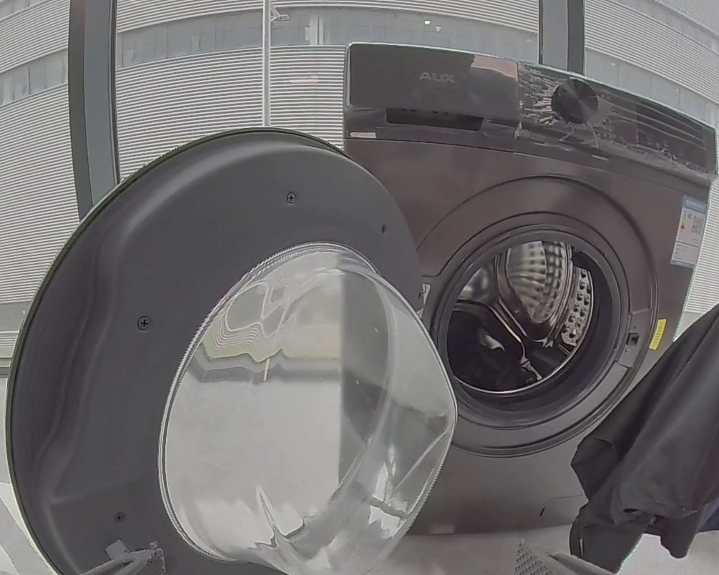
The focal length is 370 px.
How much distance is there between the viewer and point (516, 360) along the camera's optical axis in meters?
0.749

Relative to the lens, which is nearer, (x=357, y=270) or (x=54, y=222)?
(x=357, y=270)

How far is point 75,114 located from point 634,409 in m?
1.512

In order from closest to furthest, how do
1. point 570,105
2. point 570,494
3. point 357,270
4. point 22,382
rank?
1. point 22,382
2. point 357,270
3. point 570,105
4. point 570,494

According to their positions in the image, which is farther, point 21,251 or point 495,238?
point 21,251

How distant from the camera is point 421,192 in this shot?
481 millimetres

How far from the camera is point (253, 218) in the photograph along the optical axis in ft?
0.761

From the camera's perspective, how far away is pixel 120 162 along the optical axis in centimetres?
114.1

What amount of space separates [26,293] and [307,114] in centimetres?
125.1

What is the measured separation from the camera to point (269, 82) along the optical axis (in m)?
1.120

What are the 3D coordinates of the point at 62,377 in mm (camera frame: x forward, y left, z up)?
(150, 150, -39)

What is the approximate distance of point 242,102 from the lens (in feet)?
3.708

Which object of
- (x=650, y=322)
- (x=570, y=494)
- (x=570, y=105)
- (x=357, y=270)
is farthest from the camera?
(x=570, y=494)

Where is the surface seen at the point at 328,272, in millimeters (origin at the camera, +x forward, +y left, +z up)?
(292, 24, 12)

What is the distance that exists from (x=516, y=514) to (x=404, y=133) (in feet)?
2.383

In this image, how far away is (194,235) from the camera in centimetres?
19.9

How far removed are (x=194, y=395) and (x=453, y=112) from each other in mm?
426

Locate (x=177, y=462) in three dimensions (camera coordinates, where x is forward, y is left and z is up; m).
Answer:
(0.202, 0.117, -0.108)

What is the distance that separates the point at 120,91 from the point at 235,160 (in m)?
1.278

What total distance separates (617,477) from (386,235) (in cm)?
41.2

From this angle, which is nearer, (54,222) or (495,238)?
(495,238)

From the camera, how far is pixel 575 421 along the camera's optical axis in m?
0.590

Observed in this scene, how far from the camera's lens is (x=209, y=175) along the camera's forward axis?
20.4cm
